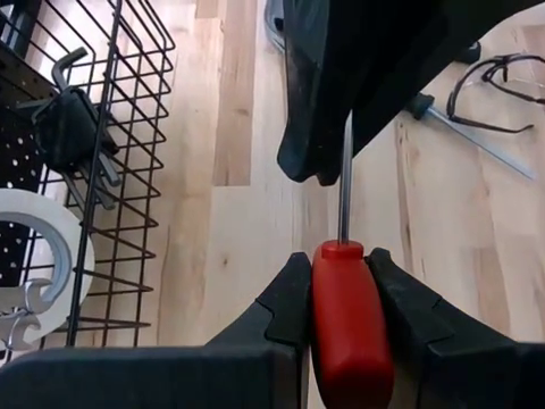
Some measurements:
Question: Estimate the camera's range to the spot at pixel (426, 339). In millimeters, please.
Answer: Around 58mm

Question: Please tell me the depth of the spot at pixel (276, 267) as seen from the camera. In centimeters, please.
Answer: Around 39cm

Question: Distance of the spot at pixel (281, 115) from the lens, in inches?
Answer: Around 18in

